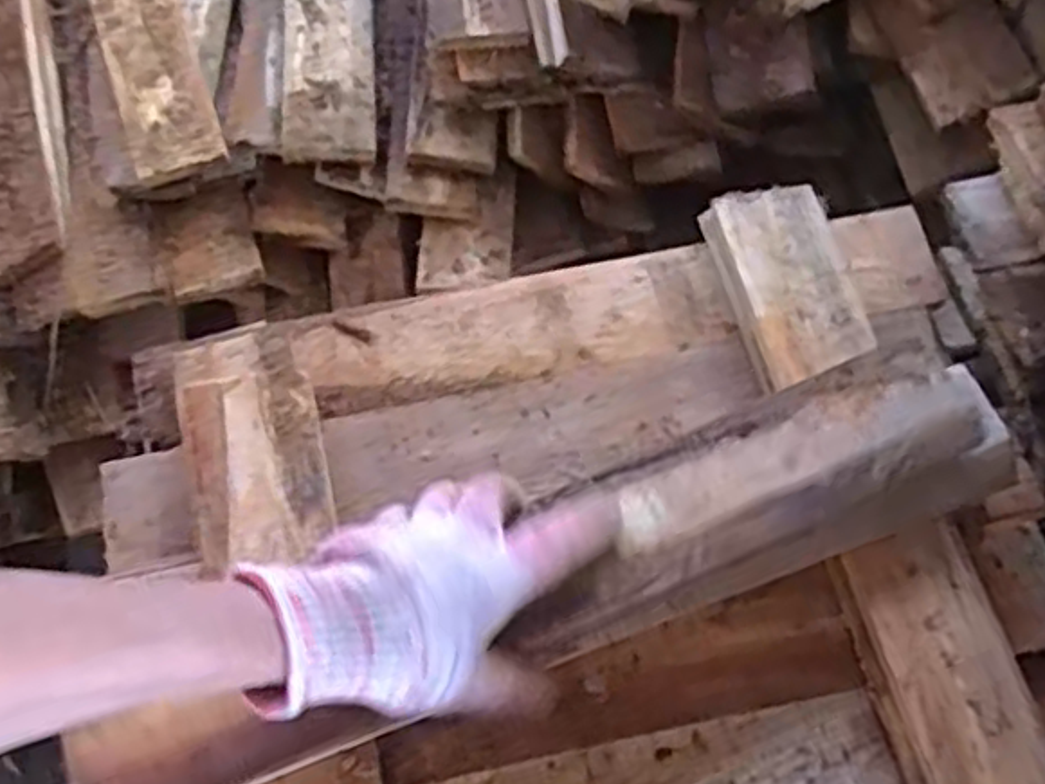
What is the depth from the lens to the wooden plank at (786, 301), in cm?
62.4
